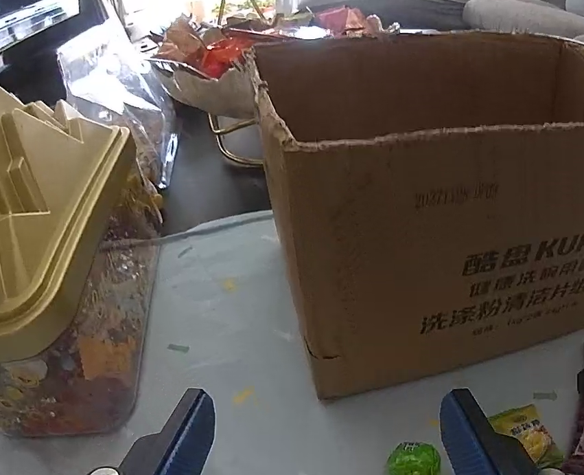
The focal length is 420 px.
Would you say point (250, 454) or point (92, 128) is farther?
point (92, 128)

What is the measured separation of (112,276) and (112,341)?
4.2 centimetres

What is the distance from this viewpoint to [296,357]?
0.242 metres

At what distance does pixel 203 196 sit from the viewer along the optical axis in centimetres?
40.8

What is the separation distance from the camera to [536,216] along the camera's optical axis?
14.8 centimetres

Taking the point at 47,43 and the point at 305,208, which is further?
the point at 47,43

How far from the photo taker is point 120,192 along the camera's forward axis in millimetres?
265

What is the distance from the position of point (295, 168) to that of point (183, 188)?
32.7 centimetres

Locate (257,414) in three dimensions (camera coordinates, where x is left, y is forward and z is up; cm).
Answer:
(2.0, 21.5, -9.5)

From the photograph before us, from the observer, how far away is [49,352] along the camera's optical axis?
17.8 centimetres

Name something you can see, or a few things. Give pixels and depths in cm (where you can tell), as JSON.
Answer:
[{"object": "green lollipop", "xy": [414, 469], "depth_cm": 16.0}, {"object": "yellow-green packet", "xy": [528, 435]}, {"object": "open cardboard box", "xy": [476, 232], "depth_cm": 14.9}, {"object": "yellow stepped lid", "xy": [23, 260], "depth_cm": 16.6}]

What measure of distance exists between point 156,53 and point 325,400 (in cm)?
39.6

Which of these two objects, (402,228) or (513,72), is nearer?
(402,228)

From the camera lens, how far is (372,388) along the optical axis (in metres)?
0.211

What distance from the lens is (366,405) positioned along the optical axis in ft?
0.688

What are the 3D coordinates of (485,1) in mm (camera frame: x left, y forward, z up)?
(-758, 1410, 996)

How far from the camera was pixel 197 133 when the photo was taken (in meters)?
0.537

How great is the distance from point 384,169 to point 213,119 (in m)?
0.346
